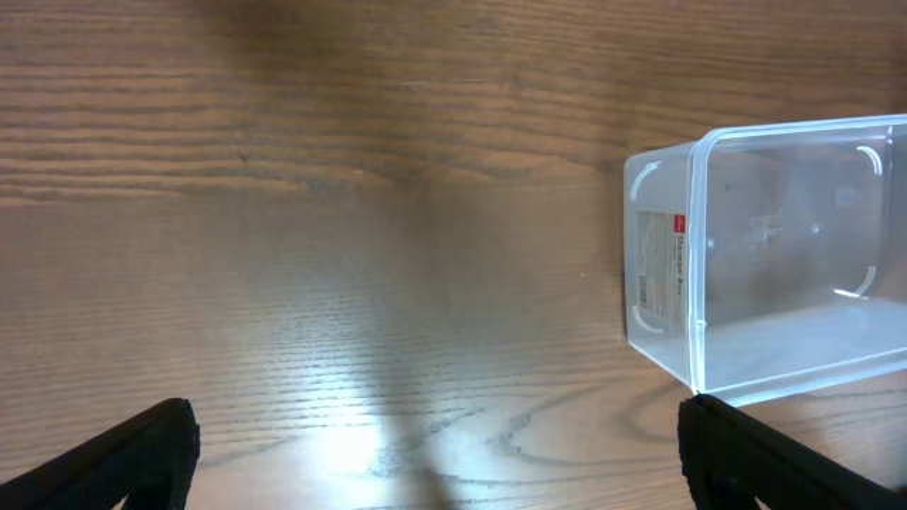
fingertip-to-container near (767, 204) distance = 17.0 in
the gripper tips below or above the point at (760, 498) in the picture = above
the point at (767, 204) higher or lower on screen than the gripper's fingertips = higher
